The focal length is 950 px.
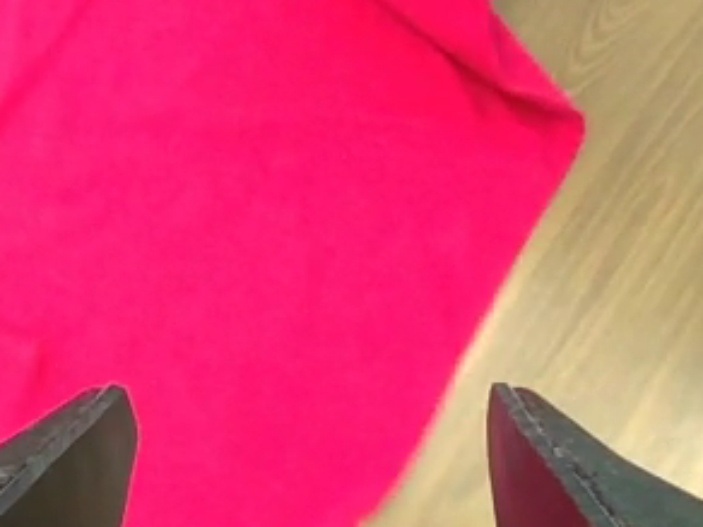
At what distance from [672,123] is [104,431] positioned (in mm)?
449

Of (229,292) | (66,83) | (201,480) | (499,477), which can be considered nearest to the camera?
(499,477)

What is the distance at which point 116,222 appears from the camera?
0.484 metres

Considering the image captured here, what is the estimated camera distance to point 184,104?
1.674 ft

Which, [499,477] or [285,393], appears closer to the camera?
[499,477]

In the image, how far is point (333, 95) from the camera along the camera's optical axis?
0.514 m

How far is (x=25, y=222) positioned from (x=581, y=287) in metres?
0.286

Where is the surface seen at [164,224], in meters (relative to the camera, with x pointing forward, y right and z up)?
(0.484, -0.096, 0.019)

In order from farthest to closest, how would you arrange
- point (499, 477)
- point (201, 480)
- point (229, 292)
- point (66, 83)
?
point (66, 83), point (229, 292), point (201, 480), point (499, 477)

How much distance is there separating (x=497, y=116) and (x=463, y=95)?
2.2 centimetres

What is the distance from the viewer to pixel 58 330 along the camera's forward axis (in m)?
0.462

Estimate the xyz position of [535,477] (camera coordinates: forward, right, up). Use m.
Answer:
(0.115, 0.023, -0.026)

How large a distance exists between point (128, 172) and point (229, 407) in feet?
0.454

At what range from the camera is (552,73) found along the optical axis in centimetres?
52.7

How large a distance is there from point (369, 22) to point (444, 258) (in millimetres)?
147

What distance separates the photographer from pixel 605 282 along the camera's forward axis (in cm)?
48.1

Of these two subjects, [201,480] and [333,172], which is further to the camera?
[333,172]

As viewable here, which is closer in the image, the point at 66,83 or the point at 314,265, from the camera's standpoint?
the point at 314,265

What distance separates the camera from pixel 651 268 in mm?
484

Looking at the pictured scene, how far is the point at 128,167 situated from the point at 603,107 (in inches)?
10.16

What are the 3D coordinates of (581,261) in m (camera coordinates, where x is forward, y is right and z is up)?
(0.485, 0.118, 0.001)

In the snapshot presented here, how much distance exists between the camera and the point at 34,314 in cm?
46.5

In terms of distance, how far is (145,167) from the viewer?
49.6cm
